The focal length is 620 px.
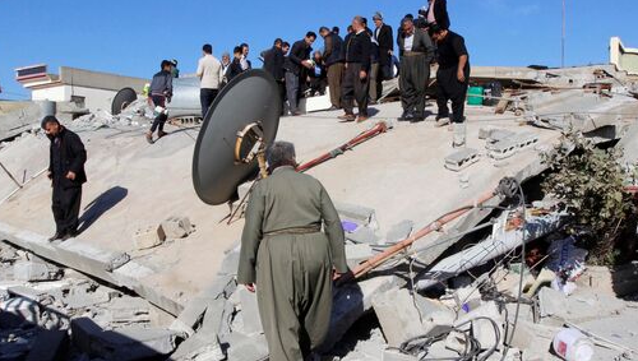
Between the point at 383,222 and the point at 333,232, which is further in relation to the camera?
the point at 383,222

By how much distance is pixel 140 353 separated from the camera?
4.22 m

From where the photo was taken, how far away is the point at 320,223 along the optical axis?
3.99 m

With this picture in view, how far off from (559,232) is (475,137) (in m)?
1.55

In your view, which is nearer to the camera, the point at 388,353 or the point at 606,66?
the point at 388,353

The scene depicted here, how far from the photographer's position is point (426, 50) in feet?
27.8

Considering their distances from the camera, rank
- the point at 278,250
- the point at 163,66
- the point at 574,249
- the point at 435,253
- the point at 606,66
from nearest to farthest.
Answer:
the point at 278,250
the point at 435,253
the point at 574,249
the point at 163,66
the point at 606,66

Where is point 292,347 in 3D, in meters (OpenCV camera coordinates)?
(-0.16, 1.03, 3.84)

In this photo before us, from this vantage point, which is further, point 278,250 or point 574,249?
point 574,249

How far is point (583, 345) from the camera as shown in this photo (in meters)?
4.37

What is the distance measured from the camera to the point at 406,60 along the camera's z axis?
8533mm

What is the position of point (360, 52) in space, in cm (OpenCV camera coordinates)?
(60, -186, 914)

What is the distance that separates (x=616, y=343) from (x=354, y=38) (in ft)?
19.3

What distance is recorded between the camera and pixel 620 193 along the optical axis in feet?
18.3

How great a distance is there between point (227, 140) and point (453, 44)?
310cm

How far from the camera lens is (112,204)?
8883mm

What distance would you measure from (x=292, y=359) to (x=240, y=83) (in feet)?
11.3

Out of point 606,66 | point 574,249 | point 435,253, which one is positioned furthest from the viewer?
point 606,66

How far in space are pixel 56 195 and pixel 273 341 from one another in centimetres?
498

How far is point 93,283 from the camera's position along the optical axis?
7.35 metres

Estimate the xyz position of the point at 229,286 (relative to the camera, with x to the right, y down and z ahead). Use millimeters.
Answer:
(-738, 869, 5117)

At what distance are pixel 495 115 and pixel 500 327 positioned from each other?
479 centimetres

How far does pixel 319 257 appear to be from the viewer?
3908 mm
